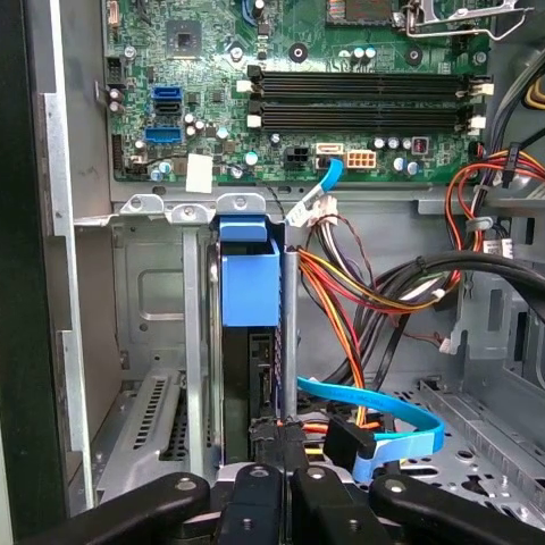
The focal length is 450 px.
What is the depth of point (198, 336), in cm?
17.0
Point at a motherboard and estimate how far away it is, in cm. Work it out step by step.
Pixel: (270, 87)
Endpoints: (108, 92), (484, 92)
Size in pixels = 484 − 108 = 376 px
Physical size ≈ 23.5 cm
Depth = focal length × physical size ÷ size in pixels = 450 × 23.5 ÷ 376 = 28.1 cm
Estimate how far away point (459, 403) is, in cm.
31.5
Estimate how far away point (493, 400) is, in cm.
29.6
